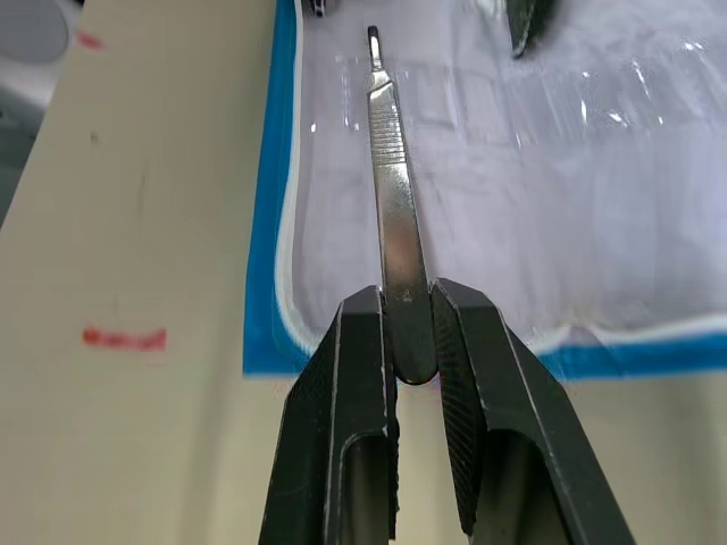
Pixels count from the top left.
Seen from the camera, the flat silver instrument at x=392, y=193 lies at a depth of 0.122 meters.
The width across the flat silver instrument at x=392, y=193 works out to 0.010 meters.
